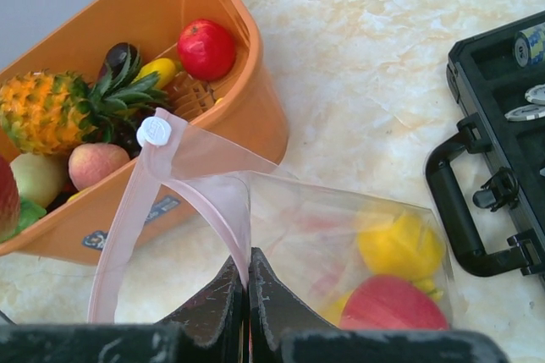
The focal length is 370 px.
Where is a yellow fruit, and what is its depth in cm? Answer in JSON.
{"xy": [161, 66], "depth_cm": 50.1}
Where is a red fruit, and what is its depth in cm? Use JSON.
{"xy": [206, 43], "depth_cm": 47.7}
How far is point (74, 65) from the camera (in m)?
0.51
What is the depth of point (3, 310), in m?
0.56
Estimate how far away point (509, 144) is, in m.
0.33
